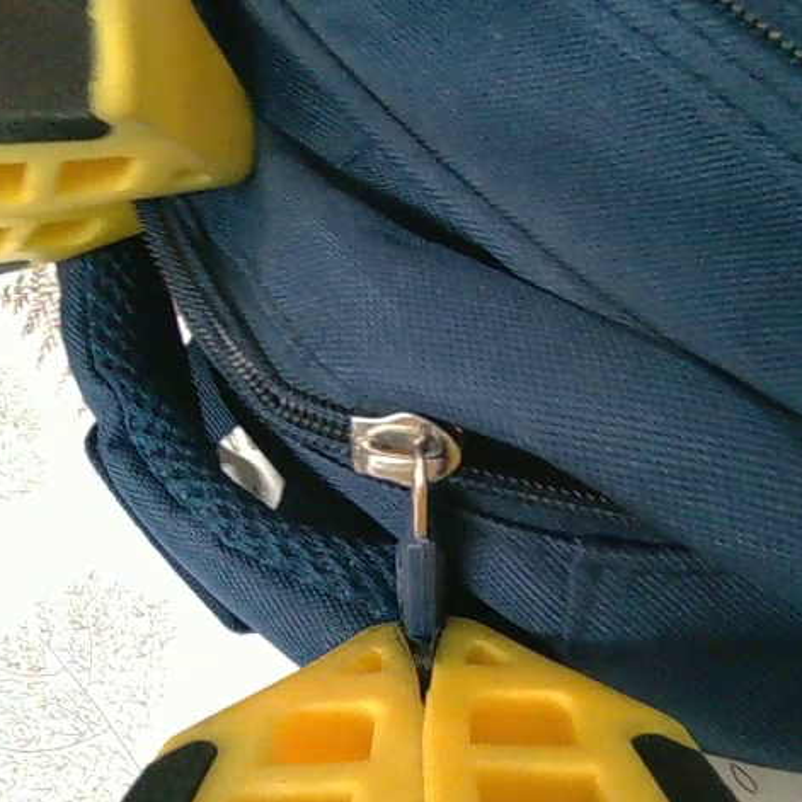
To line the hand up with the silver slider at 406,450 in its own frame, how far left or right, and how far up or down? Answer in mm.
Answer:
Left: 2 millimetres, up: 28 millimetres
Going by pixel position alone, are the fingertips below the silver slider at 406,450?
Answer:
Yes
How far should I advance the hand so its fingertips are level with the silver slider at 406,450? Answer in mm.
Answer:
10 millimetres
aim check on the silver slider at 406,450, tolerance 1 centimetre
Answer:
No
